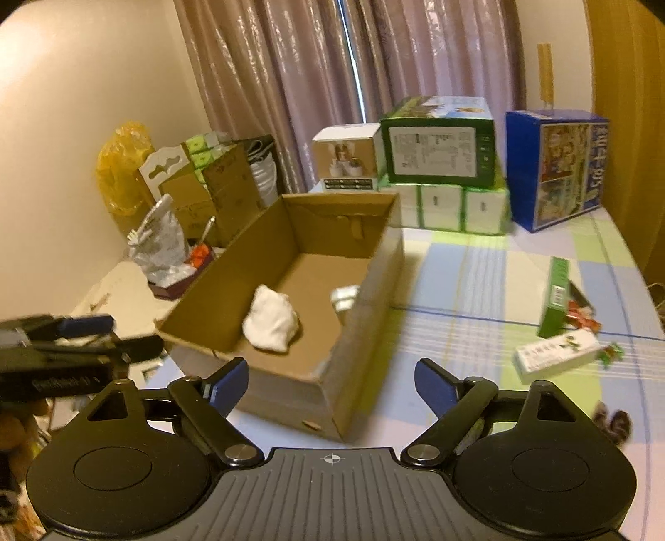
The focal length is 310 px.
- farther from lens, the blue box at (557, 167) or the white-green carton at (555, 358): blue box
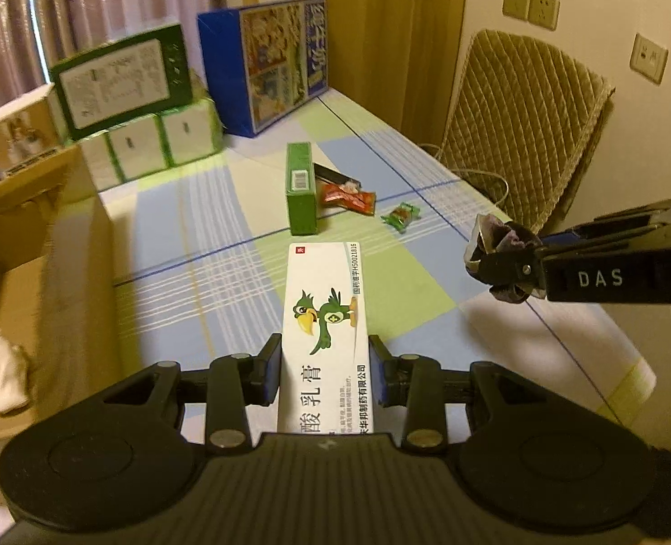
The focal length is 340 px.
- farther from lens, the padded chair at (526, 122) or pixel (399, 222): padded chair at (526, 122)
